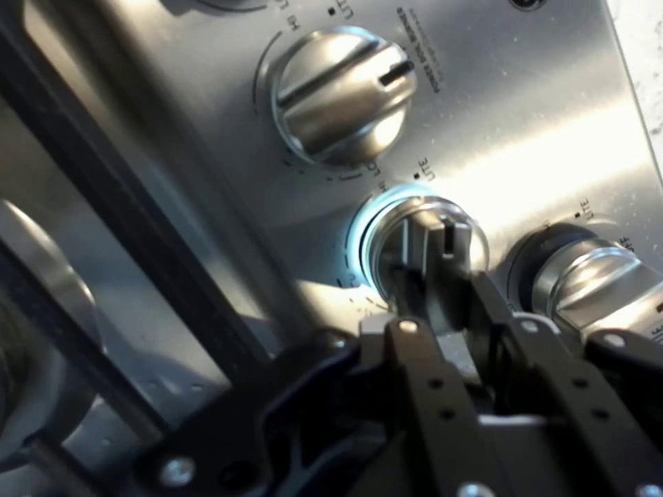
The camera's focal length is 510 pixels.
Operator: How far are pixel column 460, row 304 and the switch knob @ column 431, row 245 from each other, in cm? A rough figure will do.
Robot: Looks like 2 centimetres.
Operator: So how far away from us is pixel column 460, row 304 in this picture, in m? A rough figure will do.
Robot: I'd estimate 0.16 metres.
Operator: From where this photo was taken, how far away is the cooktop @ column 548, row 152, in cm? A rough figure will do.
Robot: Roughly 18 centimetres from the viewpoint.
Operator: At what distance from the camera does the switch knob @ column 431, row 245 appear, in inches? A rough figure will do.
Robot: The depth is 6 inches.
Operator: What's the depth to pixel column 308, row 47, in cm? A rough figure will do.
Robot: 15 centimetres from the camera.
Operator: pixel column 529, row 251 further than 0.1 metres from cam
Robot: Yes.
